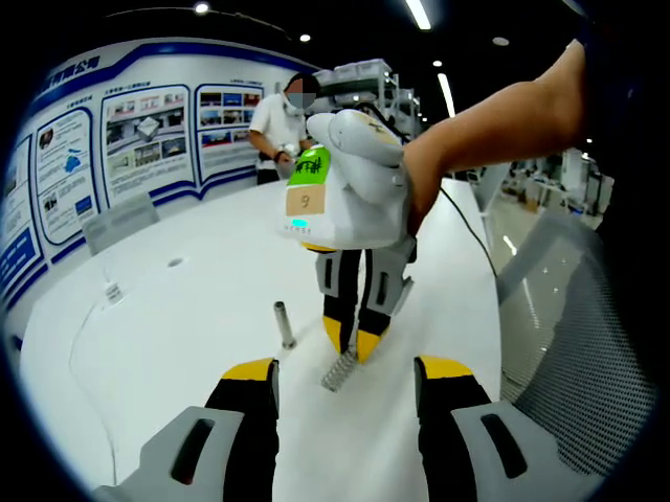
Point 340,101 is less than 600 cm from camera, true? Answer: yep
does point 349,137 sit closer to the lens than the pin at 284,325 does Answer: yep
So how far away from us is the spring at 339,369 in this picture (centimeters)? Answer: It's 19.3 cm away.
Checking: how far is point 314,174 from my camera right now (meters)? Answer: 0.104 m.
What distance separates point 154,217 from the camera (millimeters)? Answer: It's about 790 mm away.
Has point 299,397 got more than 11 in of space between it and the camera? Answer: nope
